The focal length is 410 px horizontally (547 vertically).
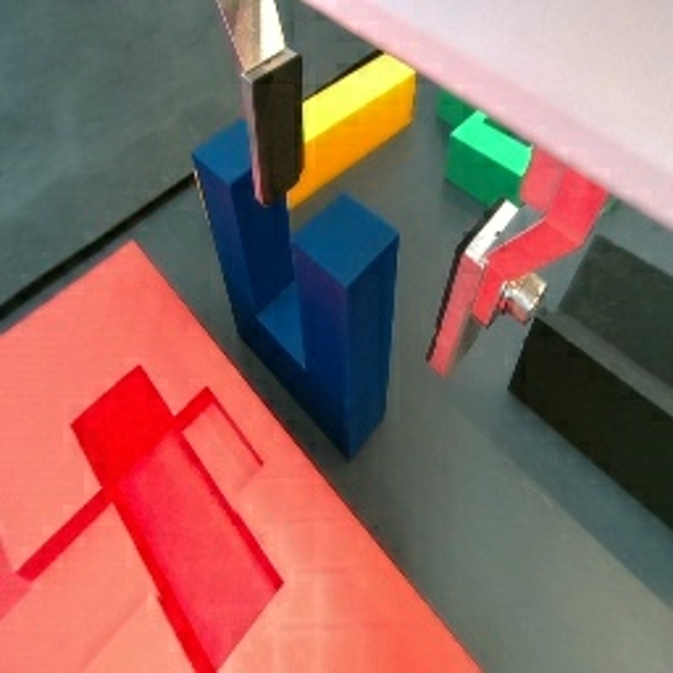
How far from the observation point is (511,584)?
0.615ft

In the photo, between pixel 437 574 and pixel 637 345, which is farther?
pixel 637 345

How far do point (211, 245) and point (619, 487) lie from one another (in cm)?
28.0

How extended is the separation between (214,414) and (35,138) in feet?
0.752

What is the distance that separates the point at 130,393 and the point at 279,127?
116 mm

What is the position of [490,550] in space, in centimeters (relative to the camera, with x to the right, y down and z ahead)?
(7.7, 7.6, 19.5)

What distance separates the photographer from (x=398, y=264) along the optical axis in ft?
0.958

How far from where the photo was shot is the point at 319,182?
336 millimetres

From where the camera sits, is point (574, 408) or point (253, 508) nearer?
point (253, 508)

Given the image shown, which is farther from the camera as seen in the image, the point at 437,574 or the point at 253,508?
the point at 437,574

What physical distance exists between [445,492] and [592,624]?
7.3 cm

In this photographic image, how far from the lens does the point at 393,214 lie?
1.045 ft

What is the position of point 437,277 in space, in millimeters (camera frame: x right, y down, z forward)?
(75, -32, 284)

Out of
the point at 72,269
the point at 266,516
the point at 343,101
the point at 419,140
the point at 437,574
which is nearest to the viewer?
the point at 266,516

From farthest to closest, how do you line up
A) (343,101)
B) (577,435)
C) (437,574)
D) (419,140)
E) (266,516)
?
(419,140), (343,101), (577,435), (437,574), (266,516)

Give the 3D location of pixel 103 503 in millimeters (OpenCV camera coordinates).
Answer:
(-92, 50, 167)

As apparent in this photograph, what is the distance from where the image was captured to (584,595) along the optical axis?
0.603 ft

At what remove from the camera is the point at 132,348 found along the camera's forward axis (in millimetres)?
195

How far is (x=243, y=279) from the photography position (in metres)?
0.215

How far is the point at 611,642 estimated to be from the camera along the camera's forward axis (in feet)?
0.573

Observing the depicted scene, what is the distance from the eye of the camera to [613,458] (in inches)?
7.98

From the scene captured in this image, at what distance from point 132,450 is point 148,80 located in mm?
235

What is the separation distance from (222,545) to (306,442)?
0.059 m
